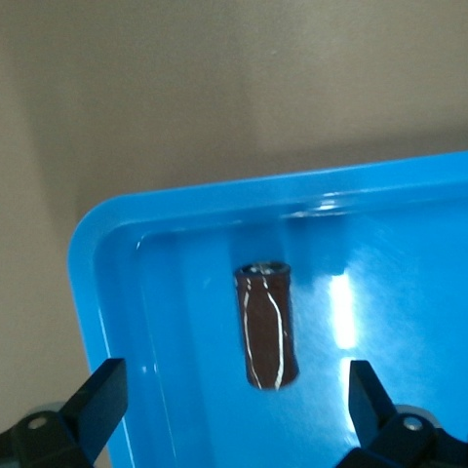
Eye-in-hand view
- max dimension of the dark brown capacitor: 7 cm.
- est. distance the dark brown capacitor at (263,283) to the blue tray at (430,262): 10 cm.
